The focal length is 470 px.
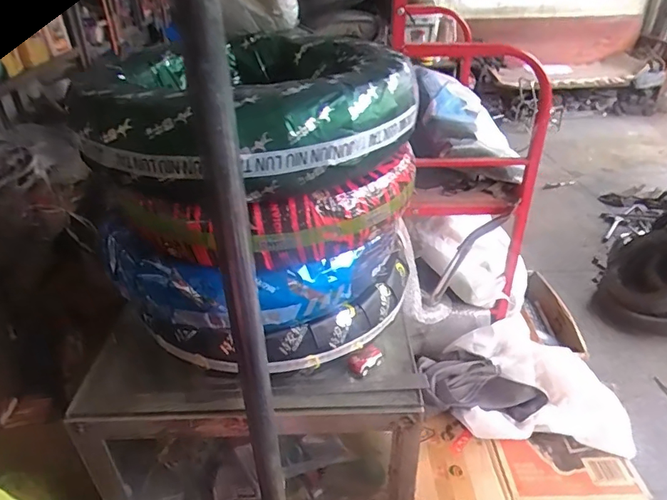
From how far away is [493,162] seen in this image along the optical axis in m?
0.94

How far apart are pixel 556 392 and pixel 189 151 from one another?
0.99 metres

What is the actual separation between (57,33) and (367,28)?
148.8 centimetres

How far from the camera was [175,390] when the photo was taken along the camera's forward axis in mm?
623

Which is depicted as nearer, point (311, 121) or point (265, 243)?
point (311, 121)

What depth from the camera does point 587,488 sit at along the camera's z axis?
2.983 feet

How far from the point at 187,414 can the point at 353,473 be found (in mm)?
300

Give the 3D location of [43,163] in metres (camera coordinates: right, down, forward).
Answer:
(-0.920, -0.274, 1.502)

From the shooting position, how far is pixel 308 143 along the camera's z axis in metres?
0.43

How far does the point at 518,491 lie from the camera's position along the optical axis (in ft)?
2.97

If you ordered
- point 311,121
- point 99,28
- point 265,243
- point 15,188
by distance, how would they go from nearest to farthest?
point 311,121, point 265,243, point 15,188, point 99,28

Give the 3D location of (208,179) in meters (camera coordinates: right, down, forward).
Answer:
(-0.115, -0.065, 0.437)

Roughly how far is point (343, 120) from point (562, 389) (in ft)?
3.04

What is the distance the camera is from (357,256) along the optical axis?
57.3cm

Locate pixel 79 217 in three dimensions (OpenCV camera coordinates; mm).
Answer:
(-826, -105, 1541)

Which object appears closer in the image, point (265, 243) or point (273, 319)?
point (265, 243)

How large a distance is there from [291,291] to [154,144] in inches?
8.26

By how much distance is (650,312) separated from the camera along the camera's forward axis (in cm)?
187.4

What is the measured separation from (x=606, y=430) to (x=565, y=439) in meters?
0.10

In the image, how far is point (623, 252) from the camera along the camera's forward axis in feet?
6.98

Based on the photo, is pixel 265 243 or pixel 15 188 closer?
pixel 265 243

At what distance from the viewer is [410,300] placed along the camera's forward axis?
3.287ft

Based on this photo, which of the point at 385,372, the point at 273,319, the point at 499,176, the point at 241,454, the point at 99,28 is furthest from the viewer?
the point at 99,28
